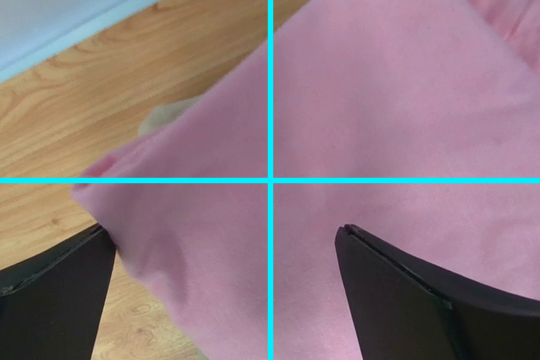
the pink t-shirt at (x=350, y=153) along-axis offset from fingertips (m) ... 0.041
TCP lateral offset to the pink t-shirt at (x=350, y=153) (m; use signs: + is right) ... 0.057
